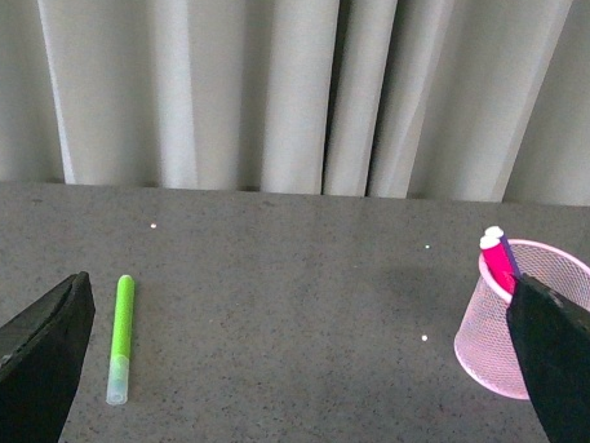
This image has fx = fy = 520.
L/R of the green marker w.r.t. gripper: left
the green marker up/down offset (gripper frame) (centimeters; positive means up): -25.7
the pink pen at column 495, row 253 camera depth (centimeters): 40.1
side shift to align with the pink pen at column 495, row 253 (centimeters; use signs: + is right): +18.4
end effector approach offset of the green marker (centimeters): 23.7
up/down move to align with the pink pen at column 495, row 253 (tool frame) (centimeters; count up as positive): -17.6
